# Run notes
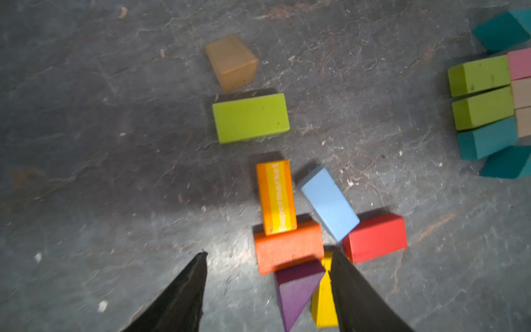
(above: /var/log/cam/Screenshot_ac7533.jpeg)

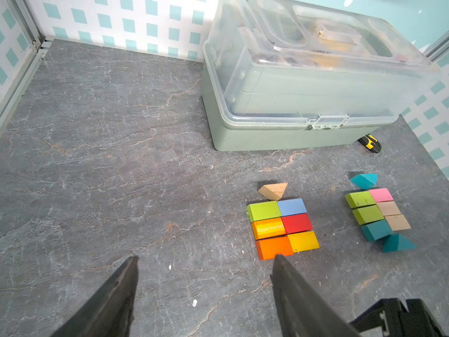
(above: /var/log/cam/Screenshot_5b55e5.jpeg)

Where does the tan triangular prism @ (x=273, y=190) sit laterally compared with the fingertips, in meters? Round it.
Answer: right by 0.14
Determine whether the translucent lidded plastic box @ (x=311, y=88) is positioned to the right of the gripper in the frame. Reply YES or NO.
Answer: YES.
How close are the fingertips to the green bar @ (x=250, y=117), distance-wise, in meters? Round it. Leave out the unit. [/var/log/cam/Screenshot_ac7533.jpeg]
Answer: 0.10
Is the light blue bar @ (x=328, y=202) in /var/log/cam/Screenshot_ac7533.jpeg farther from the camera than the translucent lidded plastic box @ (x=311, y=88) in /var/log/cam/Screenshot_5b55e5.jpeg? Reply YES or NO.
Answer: NO.
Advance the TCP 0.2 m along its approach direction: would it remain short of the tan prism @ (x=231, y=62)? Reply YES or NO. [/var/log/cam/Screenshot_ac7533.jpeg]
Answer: NO.
